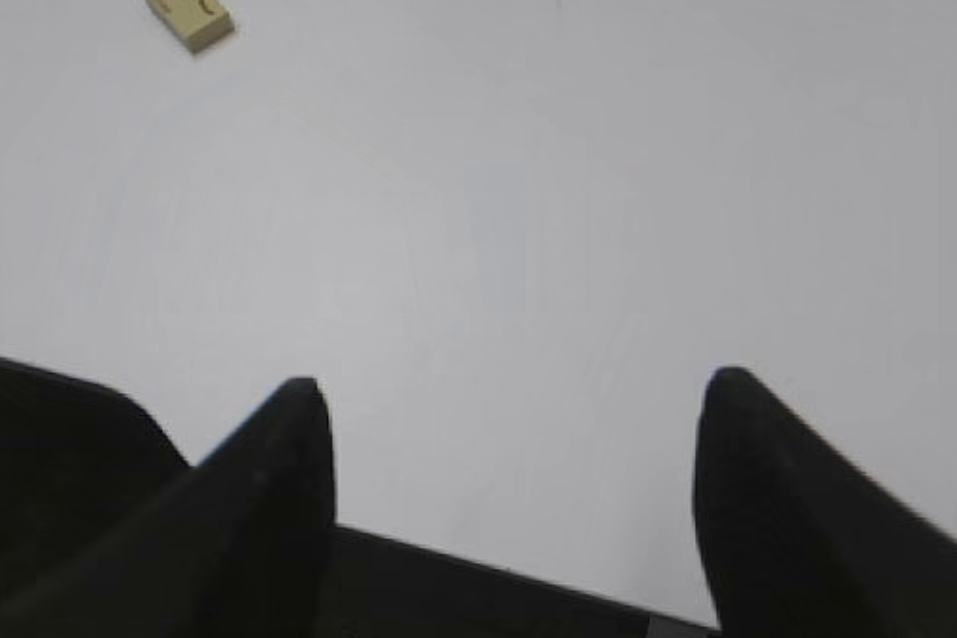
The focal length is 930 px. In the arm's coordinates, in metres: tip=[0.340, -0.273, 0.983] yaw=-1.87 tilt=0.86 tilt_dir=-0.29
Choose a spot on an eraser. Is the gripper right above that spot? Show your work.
Eraser: pixel (184, 4)
Spot straight below the gripper: (518, 591)
Offset right in the image ≈ -0.131 m
Offset up in the image ≈ 0.223 m
Image right, in the arm's axes = (cos(yaw), sin(yaw)) = (cos(-1.87), sin(-1.87)) = (-0.295, -0.956)
Image up, in the arm's axes = (-sin(yaw), cos(yaw)) = (0.956, -0.295)
Move = offset right × image right + offset up × image up = -0.131 × (-0.295, -0.956) + 0.223 × (0.956, -0.295) = (0.252, 0.059) m
Goal = tip + move = (0.340, -0.273) + (0.252, 0.059) = (0.592, -0.214) m
Distance to move = √(0.252² + 0.059²) = 0.259 m
Lined up (within 0.02 m)? 0.259 ≥ 0.02, so no
